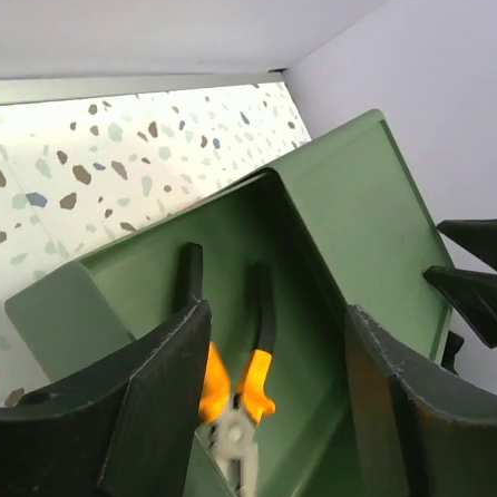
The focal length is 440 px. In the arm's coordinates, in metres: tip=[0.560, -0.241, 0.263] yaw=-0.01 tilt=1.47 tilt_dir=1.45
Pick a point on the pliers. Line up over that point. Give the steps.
Pliers: at (237, 419)
Where the gripper would land: (4, 409)
Error right in the picture ~ 0.057 m
Error up in the picture ~ -0.017 m
Picture right, in the arm's axes = (cos(yaw), sin(yaw)) = (cos(-0.01), sin(-0.01)) = (1.000, -0.010)
Picture up, in the arm's axes = (-sin(yaw), cos(yaw)) = (0.010, 1.000)
Move = error right * picture right + error up * picture up = 0.057 * (1.000, -0.010) + (-0.017) * (0.010, 1.000) = (0.057, -0.018) m
Target = tip + move = (0.560, -0.241) + (0.057, -0.018) = (0.617, -0.259) m
Length of the move = sqrt(0.057**2 + (-0.018)**2) = 0.060 m
Lined up to begin with (within 0.02 m)? 0.060 >= 0.02, so no
